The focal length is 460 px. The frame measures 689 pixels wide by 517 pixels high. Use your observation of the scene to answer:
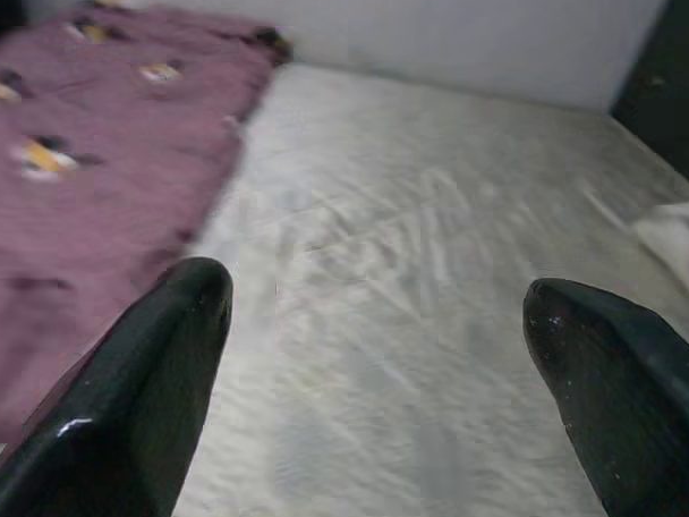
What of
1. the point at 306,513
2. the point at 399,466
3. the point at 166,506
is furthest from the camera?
the point at 399,466

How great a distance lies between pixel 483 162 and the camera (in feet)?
3.465

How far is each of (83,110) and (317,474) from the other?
0.843m

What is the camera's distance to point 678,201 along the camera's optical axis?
41.63 inches

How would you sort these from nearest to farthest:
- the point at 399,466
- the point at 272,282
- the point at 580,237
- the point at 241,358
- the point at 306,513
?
the point at 306,513 < the point at 399,466 < the point at 241,358 < the point at 272,282 < the point at 580,237

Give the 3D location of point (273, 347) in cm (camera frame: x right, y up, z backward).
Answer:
(-8.5, -10.5, -54.9)

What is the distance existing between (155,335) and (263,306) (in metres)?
0.538

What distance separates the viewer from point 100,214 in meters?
0.663

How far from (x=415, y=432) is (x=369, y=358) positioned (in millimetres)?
104

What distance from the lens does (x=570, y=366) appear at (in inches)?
3.30

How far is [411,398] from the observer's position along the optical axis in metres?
0.519

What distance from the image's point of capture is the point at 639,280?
78.2cm

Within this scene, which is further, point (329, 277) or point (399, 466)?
point (329, 277)

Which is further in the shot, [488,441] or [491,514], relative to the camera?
[488,441]

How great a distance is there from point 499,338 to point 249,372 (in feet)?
1.077

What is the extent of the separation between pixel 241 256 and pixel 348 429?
304 mm

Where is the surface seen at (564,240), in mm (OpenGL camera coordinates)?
(404, 32, -841)

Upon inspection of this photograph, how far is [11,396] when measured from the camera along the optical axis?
0.428m

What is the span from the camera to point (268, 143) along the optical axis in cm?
96.2

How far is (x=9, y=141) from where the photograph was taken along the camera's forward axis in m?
0.788

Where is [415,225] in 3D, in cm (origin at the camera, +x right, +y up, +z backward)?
(12.2, 5.8, -80.3)

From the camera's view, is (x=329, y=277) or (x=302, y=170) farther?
(x=302, y=170)

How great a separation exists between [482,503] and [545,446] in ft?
0.357
